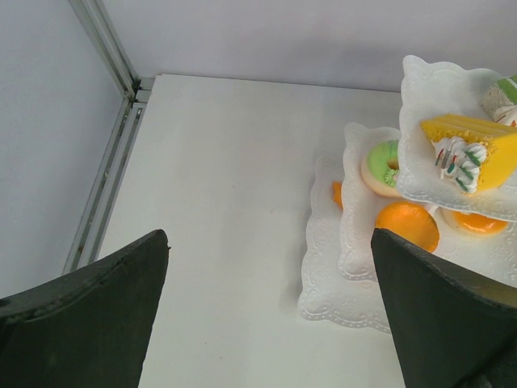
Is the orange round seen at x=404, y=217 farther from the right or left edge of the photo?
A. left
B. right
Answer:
A
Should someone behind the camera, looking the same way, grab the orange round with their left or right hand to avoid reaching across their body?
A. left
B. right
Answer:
B
